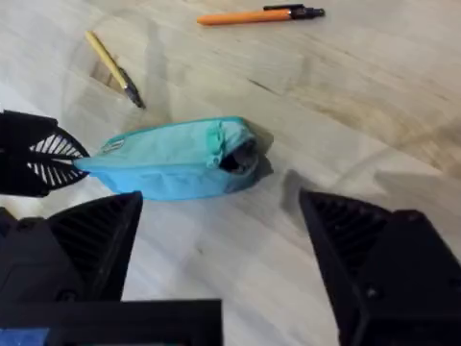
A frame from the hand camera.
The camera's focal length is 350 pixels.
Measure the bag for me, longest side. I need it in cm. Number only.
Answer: 18.7
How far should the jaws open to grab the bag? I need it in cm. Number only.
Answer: 8.1
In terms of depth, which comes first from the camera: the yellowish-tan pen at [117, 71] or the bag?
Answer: bag
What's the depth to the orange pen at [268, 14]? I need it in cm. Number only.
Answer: 37.2
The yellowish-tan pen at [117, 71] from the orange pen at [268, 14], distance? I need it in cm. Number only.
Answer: 21.8
